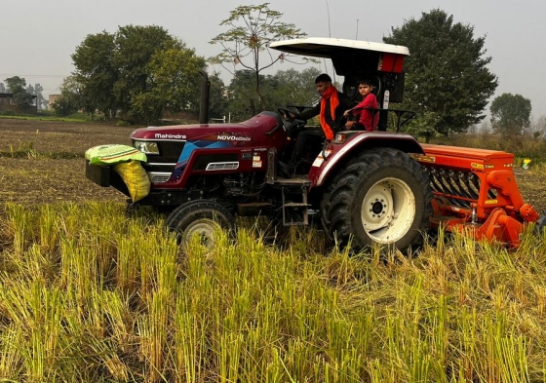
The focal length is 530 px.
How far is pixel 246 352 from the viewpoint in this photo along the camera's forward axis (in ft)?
8.10

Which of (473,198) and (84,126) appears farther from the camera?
(84,126)

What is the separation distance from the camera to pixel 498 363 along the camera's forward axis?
7.81 ft

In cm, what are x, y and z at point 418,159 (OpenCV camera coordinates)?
(169, -37, 615)

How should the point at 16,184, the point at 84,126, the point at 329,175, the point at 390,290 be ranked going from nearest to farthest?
the point at 390,290, the point at 329,175, the point at 16,184, the point at 84,126

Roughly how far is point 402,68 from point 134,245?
128 inches

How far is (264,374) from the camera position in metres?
2.35

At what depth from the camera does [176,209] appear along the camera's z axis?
489 centimetres

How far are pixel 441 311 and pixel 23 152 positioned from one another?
15.2 metres

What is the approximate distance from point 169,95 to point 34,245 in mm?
46837

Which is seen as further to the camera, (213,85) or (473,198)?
(213,85)

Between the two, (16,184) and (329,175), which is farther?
(16,184)

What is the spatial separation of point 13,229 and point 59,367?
305cm

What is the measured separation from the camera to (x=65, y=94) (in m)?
73.4

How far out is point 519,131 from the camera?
91.5 feet

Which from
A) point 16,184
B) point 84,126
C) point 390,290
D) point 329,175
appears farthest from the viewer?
point 84,126

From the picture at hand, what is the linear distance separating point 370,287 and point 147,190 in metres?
2.21

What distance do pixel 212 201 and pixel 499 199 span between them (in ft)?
9.62

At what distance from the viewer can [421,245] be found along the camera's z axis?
5300 mm

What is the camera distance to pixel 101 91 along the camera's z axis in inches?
2167

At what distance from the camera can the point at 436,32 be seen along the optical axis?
110 feet

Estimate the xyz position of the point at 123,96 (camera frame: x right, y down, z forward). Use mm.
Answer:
(-15249, -9639, 53884)

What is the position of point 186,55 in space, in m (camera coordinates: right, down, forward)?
(-8.26, -13.07, 50.56)
